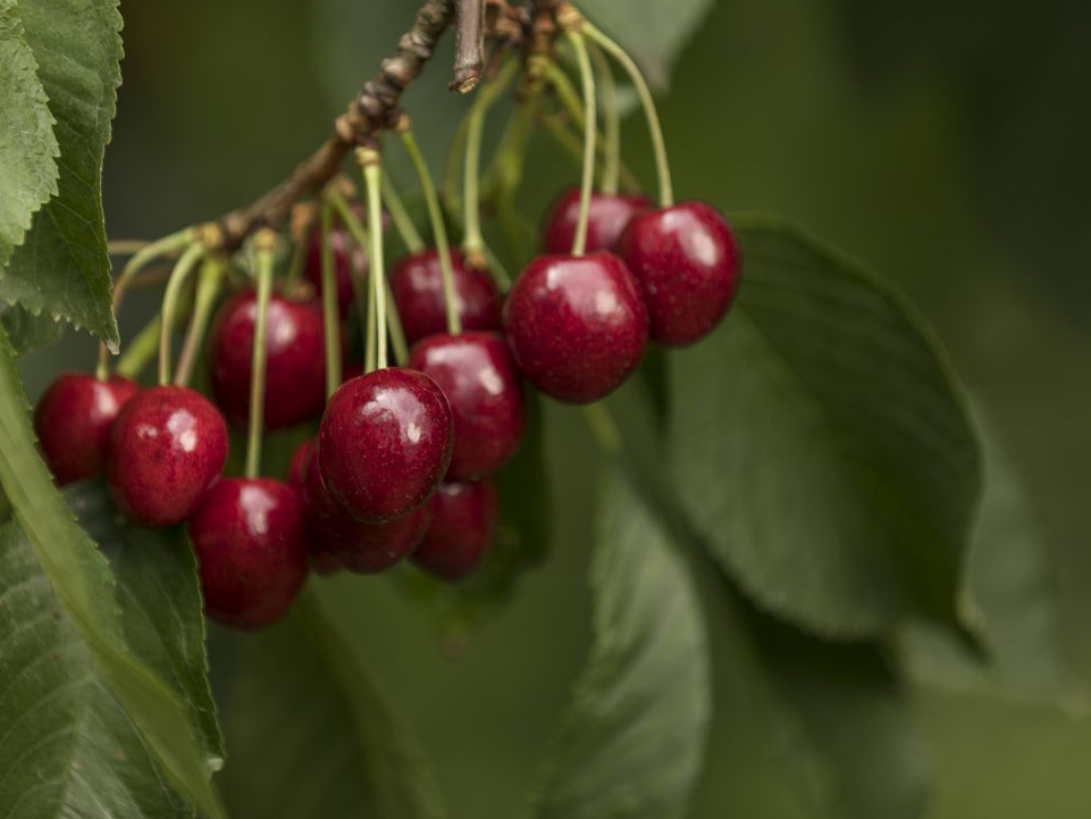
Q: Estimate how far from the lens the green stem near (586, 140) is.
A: approximately 30.6 centimetres
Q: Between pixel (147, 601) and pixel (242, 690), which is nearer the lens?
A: pixel (147, 601)
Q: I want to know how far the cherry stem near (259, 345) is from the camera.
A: approximately 30.0 centimetres
